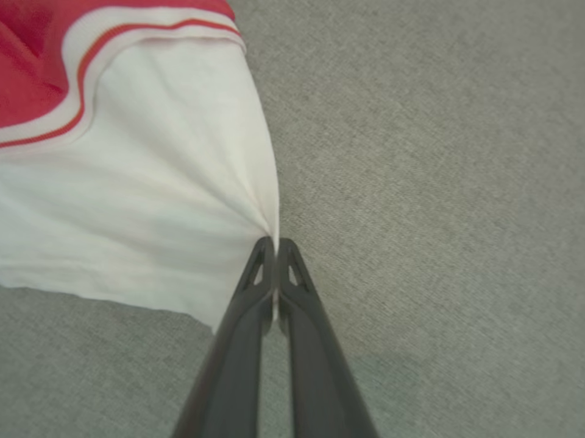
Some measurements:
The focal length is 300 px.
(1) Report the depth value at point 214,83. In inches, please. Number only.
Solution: 4.7
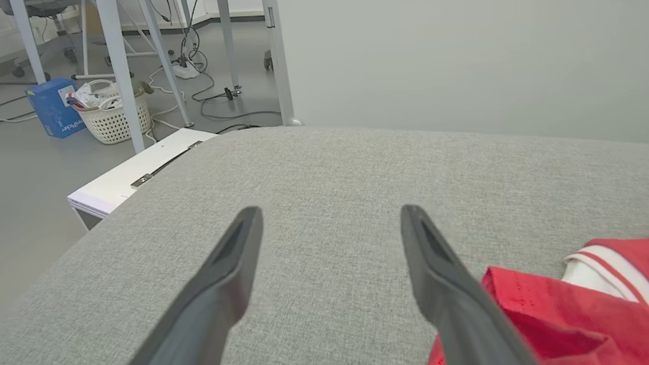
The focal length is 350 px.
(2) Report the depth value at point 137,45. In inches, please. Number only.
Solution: 97.6
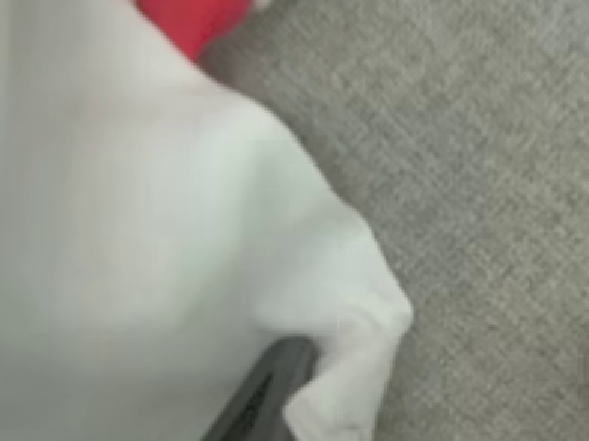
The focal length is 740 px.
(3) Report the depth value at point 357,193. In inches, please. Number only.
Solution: 3.6
